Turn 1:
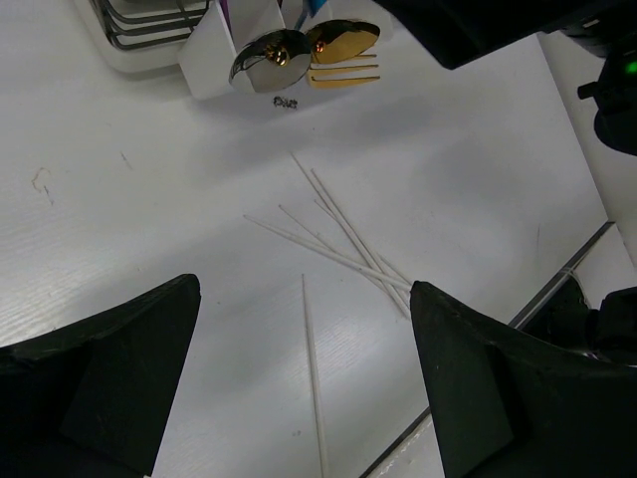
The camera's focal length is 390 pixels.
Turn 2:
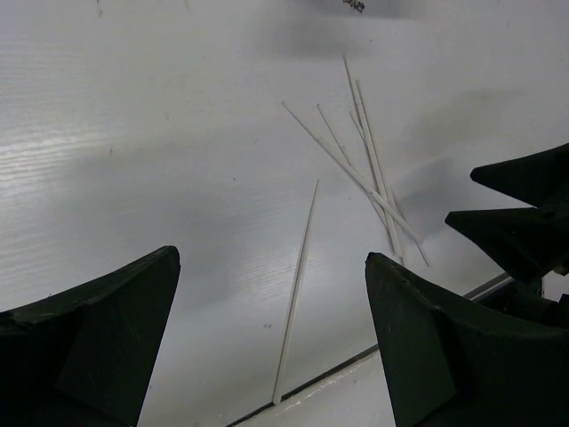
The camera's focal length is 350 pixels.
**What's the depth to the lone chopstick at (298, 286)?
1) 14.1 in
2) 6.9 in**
1

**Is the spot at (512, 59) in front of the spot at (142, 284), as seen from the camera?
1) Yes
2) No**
2

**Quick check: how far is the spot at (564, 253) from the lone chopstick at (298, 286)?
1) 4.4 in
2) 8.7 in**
2

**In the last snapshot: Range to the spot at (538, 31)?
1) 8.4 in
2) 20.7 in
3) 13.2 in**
2

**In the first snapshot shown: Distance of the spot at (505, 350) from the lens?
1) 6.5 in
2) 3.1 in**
2

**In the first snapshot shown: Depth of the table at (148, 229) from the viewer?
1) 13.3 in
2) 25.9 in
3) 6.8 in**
1

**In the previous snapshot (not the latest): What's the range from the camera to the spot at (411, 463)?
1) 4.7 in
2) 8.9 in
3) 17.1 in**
3

